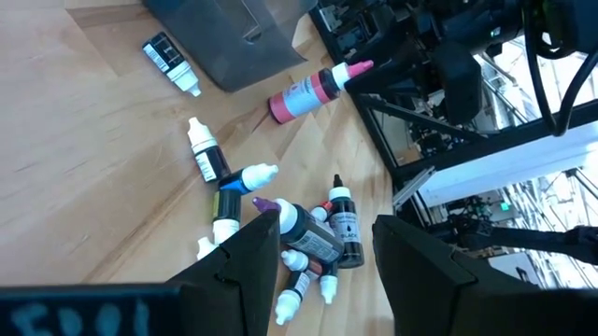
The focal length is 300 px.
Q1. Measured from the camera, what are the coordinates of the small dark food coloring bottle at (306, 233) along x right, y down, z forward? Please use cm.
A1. 0.3, 4.6, 22.1

